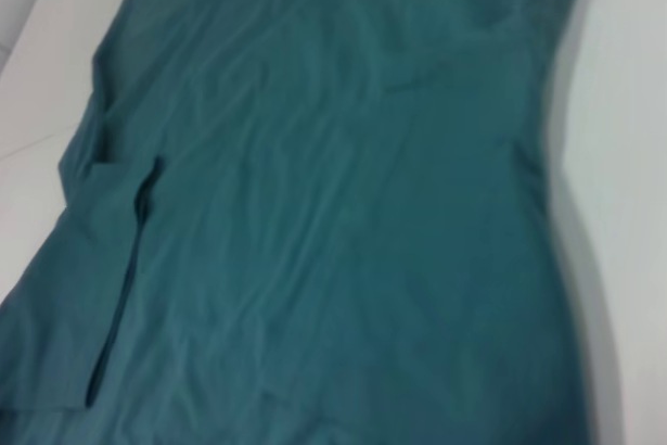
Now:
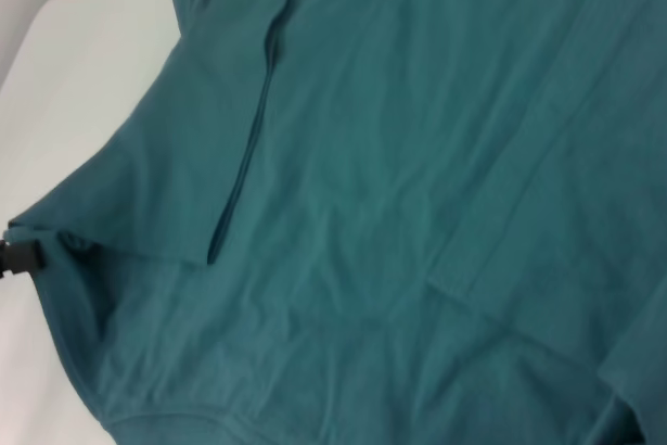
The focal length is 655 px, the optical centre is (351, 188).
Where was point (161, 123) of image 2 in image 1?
[46, 284]
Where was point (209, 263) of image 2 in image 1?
[88, 406]
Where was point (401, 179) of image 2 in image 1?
[243, 304]
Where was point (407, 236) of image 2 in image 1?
[247, 352]
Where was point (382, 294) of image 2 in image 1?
[228, 406]
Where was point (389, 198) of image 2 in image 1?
[234, 321]
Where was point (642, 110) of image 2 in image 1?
[402, 226]
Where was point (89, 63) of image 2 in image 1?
out of view
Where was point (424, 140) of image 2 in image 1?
[259, 269]
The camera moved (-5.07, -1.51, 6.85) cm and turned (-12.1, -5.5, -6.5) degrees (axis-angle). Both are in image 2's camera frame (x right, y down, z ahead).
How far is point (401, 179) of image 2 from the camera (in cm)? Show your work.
Match in image 1: (243, 304)
Lens distortion: small
Corrected for the turn = (243, 304) rotated by (12.1, 5.5, 6.5) degrees = (304, 155)
Shift in x = 304 - 401 = -97 px
Pixels from centre = 304 - 351 = -47 px
Depth = (focal length * move right - pixels from centre * move ahead) / shift = (655 * (-5.07) - (-47) * 6.85) / (-97) = (-3320.85 - (-321.95)) / (-97) = -2998.9 / (-97) = 30.9 cm
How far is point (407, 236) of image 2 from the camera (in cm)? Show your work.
Match in image 1: (247, 352)
Lens distortion: small
Corrected for the turn = (247, 352) rotated by (12.1, 5.5, 6.5) degrees = (303, 201)
Shift in x = 303 - 407 = -104 px
Pixels from centre = 303 - 351 = -48 px
Depth = (focal length * move right - pixels from centre * move ahead) / shift = (655 * (-5.07) - (-48) * 6.85) / (-104) = (-3320.85 - (-328.8)) / (-104) = -2992.05 / (-104) = 28.8 cm
